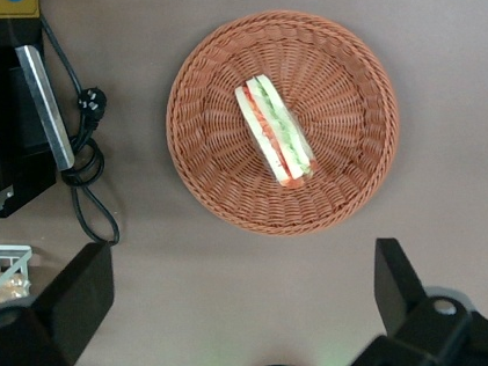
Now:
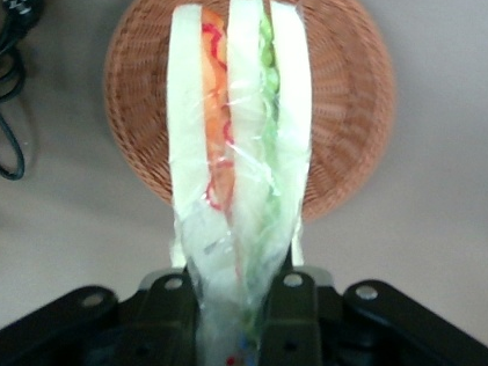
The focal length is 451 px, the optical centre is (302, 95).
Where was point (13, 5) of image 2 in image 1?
[85, 104]
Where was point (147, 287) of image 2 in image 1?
on the gripper
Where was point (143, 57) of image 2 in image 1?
[192, 117]
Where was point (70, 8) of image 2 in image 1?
[126, 95]
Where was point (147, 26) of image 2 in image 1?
[190, 92]
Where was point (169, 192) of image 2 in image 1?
[240, 218]
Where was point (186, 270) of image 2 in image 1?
on the gripper
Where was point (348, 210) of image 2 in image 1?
[387, 196]
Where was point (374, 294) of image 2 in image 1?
on the gripper
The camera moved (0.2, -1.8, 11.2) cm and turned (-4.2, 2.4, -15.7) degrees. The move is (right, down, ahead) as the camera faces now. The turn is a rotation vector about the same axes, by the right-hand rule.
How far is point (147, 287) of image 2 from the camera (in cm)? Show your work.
In image 1: it moves with the camera, so can't triangulate
Depth by eye ≈ 11.4 cm
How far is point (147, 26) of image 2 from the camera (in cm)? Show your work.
In image 1: (190, 92)
Lens distortion: small
Corrected for the turn = (190, 92) rotated by (4.2, -2.4, 15.7) degrees = (179, 26)
Disparity in x = 179 - 147 = 32 px
Pixels from centre = 179 - 302 = -123 px
Depth = (focal length * move right - pixels from centre * move ahead) / disparity = (451 * 0.2 - (-123) * 11.2) / 32 = (90.2 - (-1377.6)) / 32 = 1467.8 / 32 = 45.9 cm
